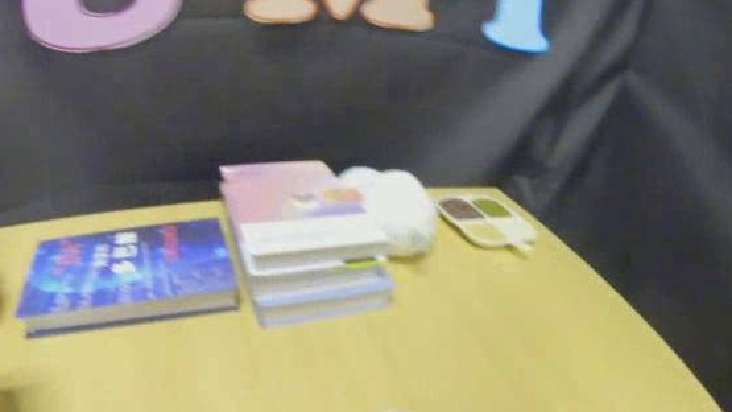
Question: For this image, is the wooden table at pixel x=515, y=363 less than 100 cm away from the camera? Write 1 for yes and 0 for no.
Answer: 1

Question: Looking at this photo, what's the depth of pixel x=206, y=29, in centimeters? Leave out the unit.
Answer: 65.6

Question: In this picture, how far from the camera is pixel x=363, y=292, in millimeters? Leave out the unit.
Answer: 492

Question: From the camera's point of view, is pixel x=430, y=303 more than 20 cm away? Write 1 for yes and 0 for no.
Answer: 1

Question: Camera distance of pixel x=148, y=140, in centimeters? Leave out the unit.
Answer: 71.0

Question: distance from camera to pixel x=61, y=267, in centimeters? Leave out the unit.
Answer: 43.3

